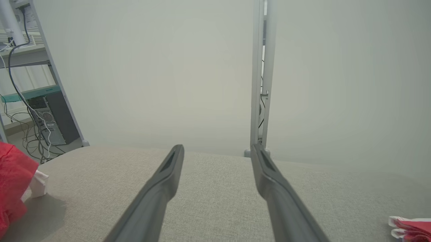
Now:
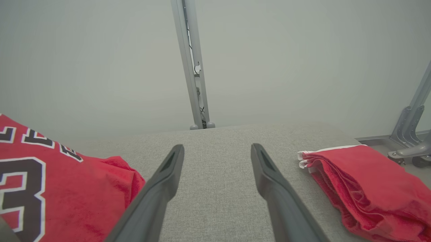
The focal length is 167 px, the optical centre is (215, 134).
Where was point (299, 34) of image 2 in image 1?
[385, 73]
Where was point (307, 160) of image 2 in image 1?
[405, 231]
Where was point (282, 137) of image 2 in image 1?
[362, 189]
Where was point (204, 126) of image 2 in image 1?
hidden
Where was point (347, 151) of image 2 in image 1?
out of view
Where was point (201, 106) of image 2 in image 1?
[260, 133]
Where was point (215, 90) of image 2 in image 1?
[278, 118]
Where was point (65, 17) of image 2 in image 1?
[159, 40]
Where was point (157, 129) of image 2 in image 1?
[213, 145]
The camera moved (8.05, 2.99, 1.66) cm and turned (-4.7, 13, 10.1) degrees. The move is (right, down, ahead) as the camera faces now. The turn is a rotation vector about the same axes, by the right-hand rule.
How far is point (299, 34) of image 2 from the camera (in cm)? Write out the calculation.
Same point in image 1: (385, 73)
Lens distortion: too large to triangulate
Depth ≈ 59.4 cm
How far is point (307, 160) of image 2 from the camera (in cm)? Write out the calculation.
Same point in image 1: (405, 231)
Lens distortion: too large to triangulate
Depth ≈ 25.8 cm
